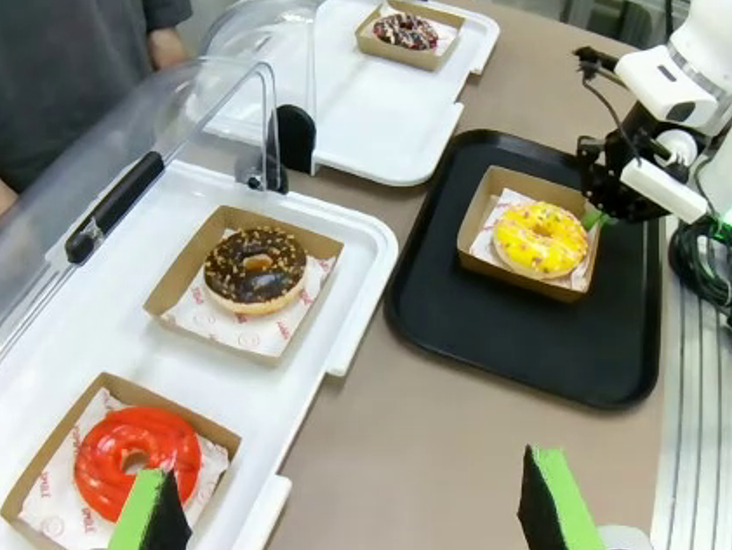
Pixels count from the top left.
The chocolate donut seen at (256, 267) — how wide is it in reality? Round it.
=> 9 centimeters
